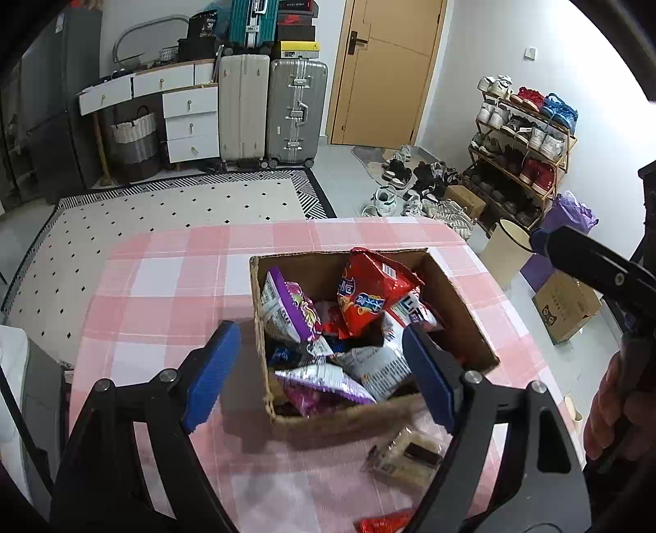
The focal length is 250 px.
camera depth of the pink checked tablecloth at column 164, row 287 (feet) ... 1.2
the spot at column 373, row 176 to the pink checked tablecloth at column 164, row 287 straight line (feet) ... 6.8
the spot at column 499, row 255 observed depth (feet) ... 3.9
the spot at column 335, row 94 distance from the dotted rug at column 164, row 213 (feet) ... 6.9
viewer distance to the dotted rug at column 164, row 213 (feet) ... 4.5
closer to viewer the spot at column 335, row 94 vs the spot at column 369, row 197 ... spot at column 369, row 197
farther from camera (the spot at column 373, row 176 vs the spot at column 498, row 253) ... spot at column 373, row 176
